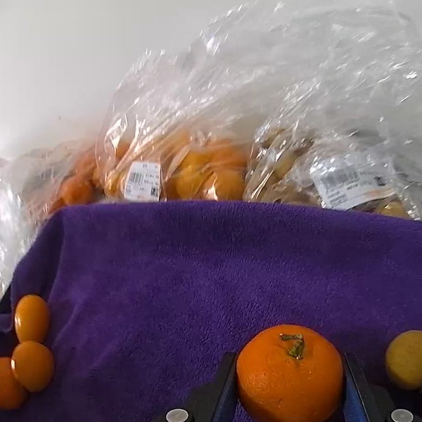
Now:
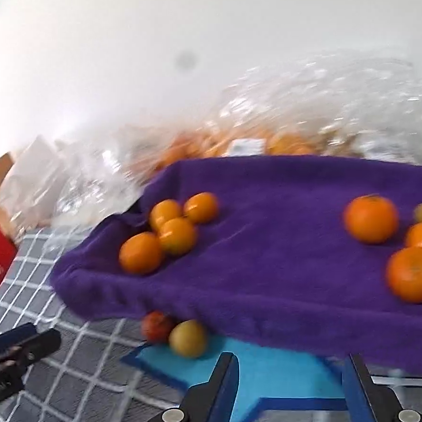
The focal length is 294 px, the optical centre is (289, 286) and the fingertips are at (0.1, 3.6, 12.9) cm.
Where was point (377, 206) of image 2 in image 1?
[294, 371]
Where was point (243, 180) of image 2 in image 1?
[127, 244]
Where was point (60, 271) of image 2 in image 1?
out of view
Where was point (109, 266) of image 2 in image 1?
out of view
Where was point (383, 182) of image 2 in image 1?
[340, 253]
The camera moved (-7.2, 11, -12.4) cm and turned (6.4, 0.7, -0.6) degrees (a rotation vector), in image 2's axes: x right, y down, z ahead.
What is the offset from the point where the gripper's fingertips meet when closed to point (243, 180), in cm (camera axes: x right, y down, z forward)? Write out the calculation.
Match in image 1: (127, 244)
Lens distortion: too large to triangulate
Depth by eye ≈ 32.0 cm
Right of the camera ≈ -5.4 cm
Down from the camera ≈ -12.2 cm
From the fingertips = (right, down, depth) − fingertips = (-5.4, -12.2, 32.0) − (0.1, 3.6, 12.9) = (-5.5, -15.8, 19.1) cm
Would the fingertips close on that exact spot? no
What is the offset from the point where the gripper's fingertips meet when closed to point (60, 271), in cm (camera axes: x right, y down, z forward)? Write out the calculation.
Match in image 1: out of view, so can't triangulate
Depth by eye ≈ 20.6 cm
Right of the camera ≈ -20.9 cm
Down from the camera ≈ -1.4 cm
From the fingertips = (right, down, depth) − fingertips = (-20.9, -1.4, 20.6) − (0.1, 3.6, 12.9) = (-21.0, -5.0, 7.7) cm
Would the fingertips close on that exact spot? no
